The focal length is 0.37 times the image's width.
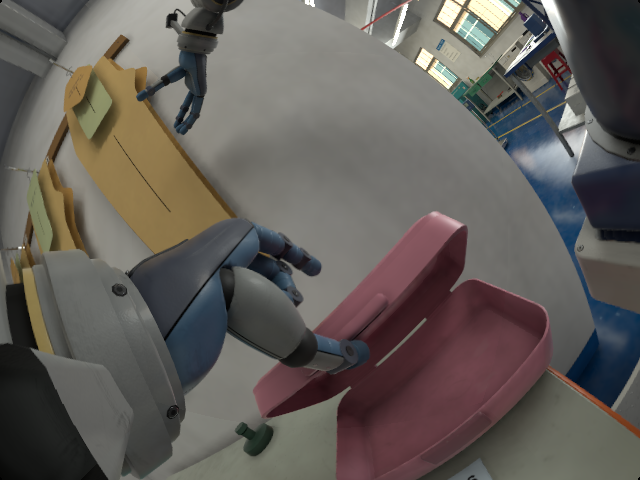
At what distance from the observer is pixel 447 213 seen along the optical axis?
0.41m

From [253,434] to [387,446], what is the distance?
1.072 ft

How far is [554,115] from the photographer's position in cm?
155.1

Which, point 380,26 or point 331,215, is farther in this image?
point 380,26

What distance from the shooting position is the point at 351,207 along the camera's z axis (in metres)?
0.42

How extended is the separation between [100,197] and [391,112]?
741 millimetres

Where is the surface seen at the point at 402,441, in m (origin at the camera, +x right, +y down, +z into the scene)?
(0.077, 0.187, 0.158)

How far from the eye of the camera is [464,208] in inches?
15.91

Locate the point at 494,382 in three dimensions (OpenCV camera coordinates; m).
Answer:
(0.141, 0.116, 0.134)

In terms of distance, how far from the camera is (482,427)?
0.09 meters

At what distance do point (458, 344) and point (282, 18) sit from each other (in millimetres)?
713

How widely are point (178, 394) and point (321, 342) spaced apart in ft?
0.21

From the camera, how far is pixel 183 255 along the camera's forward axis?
68 millimetres

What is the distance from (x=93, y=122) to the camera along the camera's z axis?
0.34 meters

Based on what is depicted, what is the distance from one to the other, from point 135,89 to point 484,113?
598.9 cm

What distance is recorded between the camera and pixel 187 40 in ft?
0.71

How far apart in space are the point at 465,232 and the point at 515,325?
0.376ft

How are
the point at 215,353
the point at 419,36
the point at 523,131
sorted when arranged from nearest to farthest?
the point at 215,353 → the point at 523,131 → the point at 419,36

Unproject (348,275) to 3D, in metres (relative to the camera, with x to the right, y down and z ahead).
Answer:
(0.051, 0.063, 0.423)

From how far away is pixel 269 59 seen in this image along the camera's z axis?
40.8cm

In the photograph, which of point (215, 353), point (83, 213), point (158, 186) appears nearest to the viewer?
point (215, 353)

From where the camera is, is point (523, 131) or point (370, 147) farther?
point (523, 131)

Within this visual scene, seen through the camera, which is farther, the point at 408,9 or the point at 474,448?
the point at 408,9
